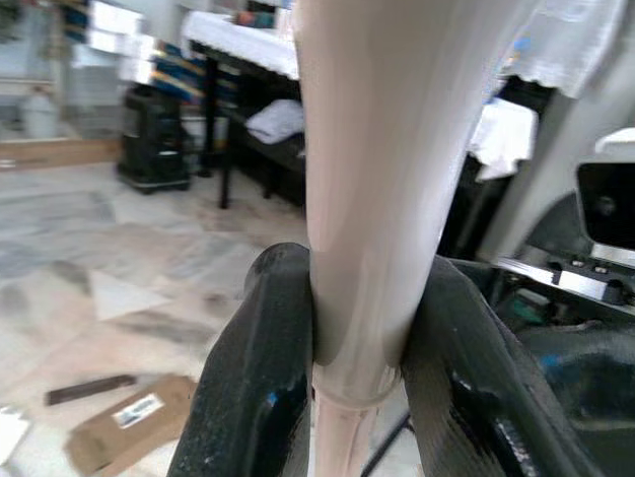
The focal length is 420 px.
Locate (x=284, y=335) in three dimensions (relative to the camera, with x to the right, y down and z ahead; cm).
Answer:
(-0.5, 1.6, 6.6)

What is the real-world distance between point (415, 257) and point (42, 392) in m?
1.149

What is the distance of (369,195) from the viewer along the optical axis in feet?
0.196

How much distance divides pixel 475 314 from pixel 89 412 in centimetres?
108.8

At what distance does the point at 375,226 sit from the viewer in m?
0.062

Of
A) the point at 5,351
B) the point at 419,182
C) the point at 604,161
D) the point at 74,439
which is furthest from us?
the point at 5,351

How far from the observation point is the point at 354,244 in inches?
2.55

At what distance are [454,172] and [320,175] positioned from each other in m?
0.021

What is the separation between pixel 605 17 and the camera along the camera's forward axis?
1.039 meters

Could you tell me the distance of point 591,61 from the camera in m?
1.079

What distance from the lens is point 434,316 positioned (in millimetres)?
71

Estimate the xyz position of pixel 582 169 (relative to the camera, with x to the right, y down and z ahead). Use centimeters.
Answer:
(10.8, -2.8, 16.3)

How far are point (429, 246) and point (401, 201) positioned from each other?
12 mm

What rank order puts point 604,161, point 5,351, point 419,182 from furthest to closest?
point 5,351 → point 604,161 → point 419,182

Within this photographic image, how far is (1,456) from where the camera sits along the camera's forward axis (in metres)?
0.820

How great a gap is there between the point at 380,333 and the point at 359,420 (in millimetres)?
37

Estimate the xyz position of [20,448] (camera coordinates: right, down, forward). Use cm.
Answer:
(-61.0, 43.0, 84.3)

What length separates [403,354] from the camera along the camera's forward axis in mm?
85

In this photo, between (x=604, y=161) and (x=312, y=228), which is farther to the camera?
(x=604, y=161)

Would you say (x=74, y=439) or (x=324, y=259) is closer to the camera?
(x=324, y=259)

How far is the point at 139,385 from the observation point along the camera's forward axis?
101.1 centimetres

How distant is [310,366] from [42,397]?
1.127m

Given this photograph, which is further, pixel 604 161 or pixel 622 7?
pixel 622 7
